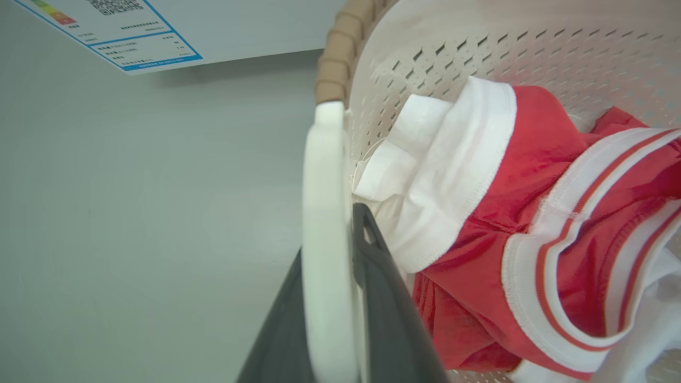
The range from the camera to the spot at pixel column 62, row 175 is 0.313 meters.
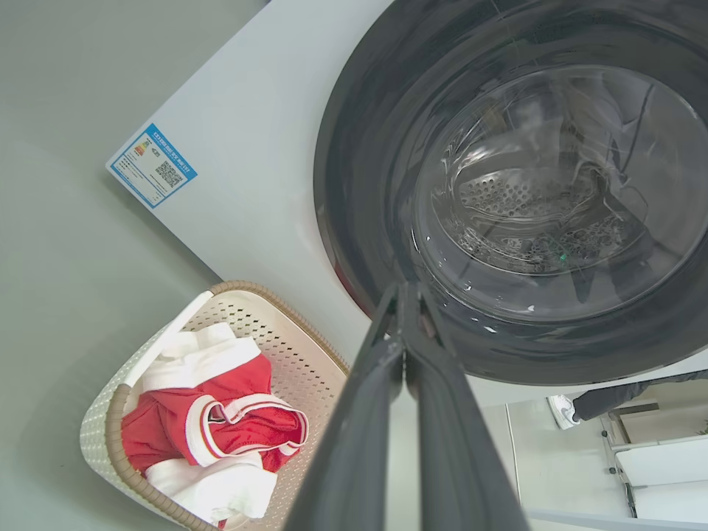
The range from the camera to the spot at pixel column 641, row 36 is 0.251 meters.
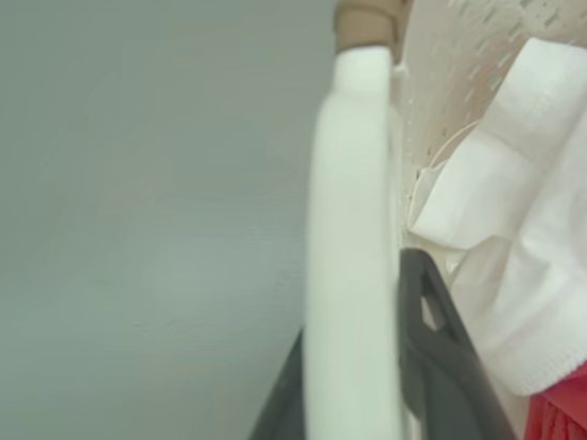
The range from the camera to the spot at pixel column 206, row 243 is 0.282 meters.
